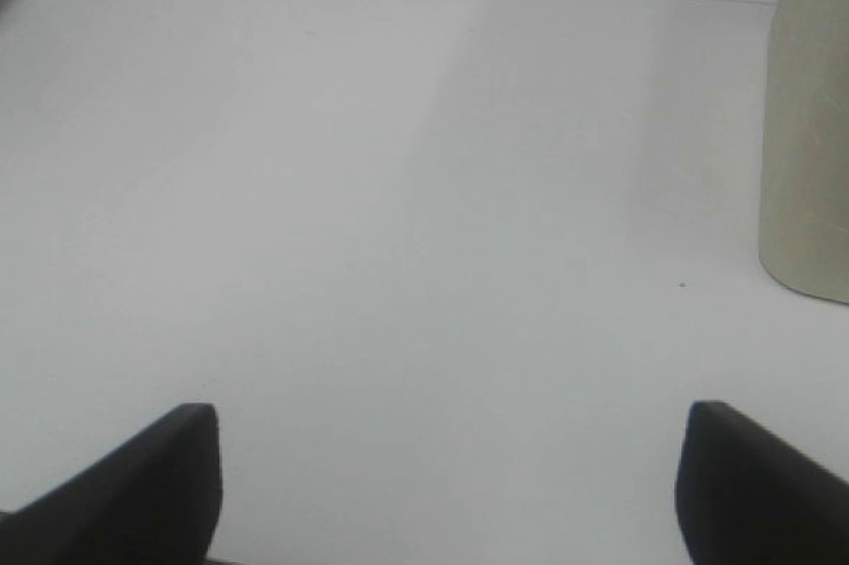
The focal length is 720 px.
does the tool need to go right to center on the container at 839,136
Yes.
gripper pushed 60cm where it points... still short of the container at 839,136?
No.
